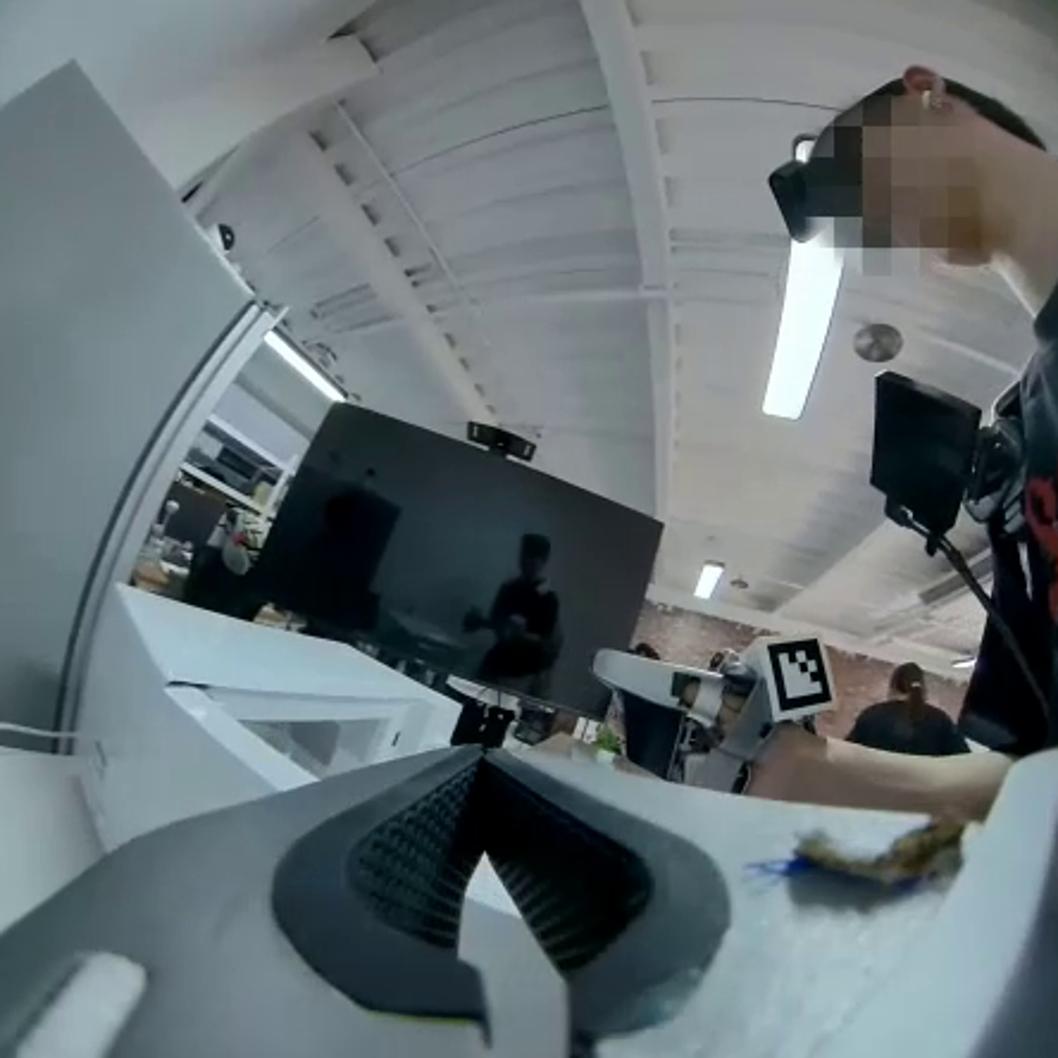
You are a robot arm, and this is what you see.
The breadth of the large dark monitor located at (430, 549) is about 703 mm.
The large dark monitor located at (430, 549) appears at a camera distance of 1086 mm.
